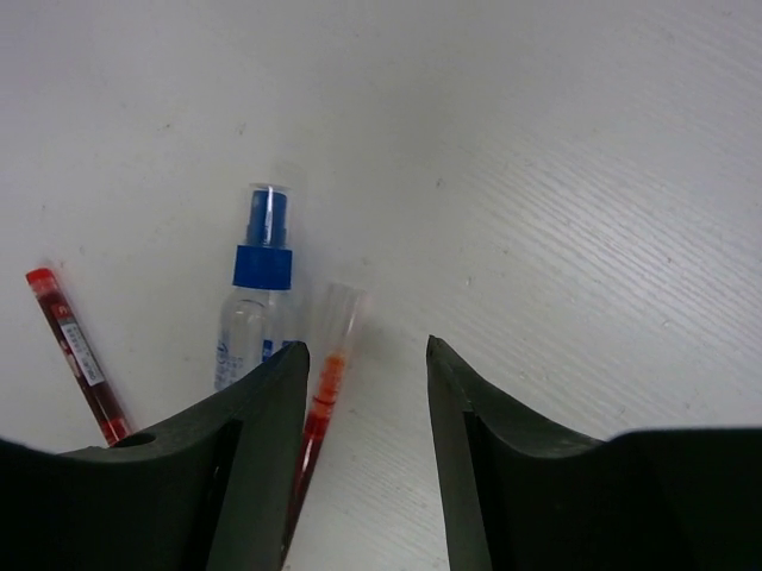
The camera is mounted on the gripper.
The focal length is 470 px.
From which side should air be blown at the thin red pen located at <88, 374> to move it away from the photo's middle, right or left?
Right
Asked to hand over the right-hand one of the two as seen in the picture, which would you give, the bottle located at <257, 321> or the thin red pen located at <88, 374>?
The bottle
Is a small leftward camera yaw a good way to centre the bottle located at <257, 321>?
Yes
